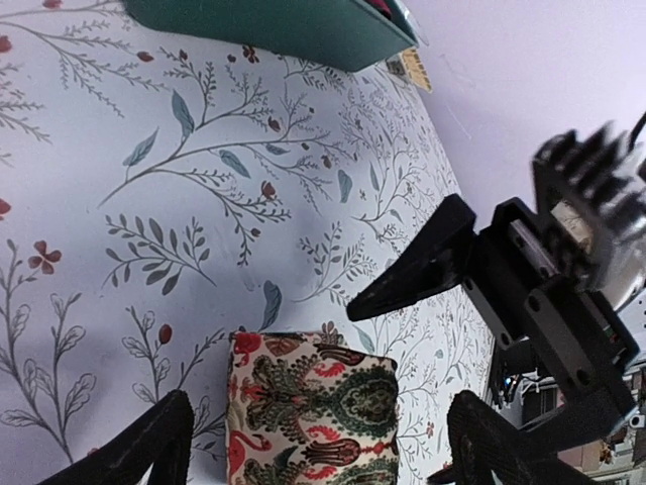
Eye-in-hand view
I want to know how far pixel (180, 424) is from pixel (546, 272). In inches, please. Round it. 6 inches
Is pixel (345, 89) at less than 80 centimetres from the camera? yes
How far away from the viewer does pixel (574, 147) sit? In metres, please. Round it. 0.07 metres
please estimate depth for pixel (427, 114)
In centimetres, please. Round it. 62 centimetres
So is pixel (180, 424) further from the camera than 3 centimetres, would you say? yes
